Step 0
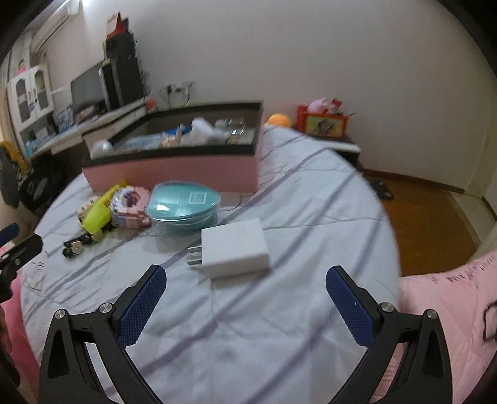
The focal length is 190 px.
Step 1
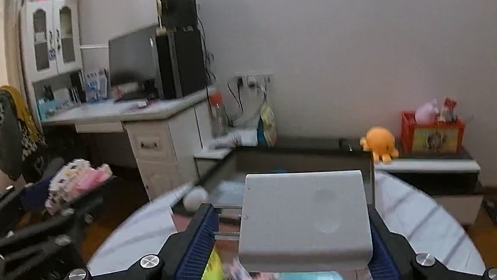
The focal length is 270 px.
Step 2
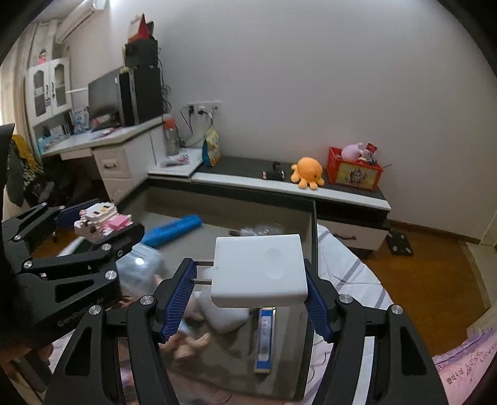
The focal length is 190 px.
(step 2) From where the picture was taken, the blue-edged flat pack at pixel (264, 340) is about 14 cm away.
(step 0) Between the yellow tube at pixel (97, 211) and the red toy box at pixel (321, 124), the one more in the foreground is the yellow tube.
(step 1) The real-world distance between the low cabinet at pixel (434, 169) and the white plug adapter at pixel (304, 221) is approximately 119 cm.
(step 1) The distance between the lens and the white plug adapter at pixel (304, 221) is 10 cm.
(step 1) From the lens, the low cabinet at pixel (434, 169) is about 107 cm away.
